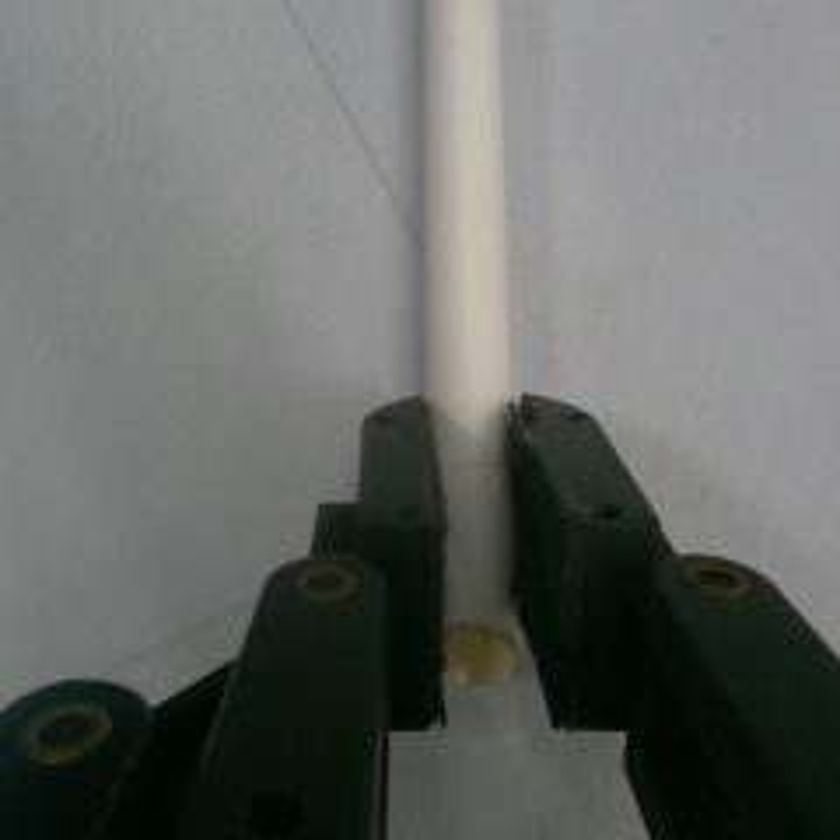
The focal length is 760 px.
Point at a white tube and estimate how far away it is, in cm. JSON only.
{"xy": [470, 393], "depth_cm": 9.3}
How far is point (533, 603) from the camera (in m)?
0.08
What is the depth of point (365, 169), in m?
0.13
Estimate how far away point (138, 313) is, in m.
0.13
